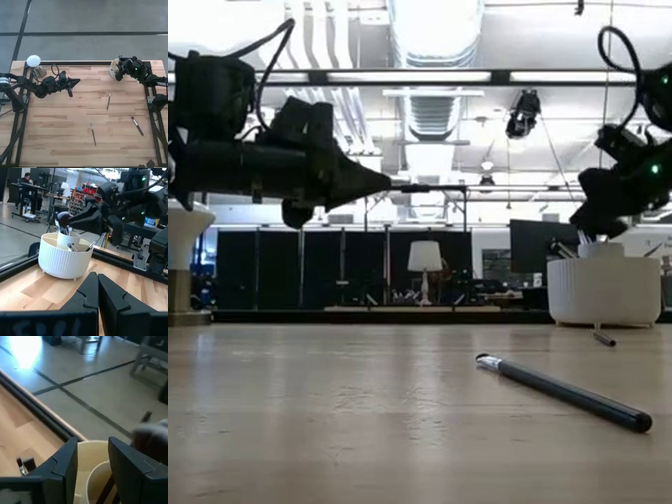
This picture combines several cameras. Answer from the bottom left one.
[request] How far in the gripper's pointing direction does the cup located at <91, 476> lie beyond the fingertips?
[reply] About 0.8 centimeters along the axis.
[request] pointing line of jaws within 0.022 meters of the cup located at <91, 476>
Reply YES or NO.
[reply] NO
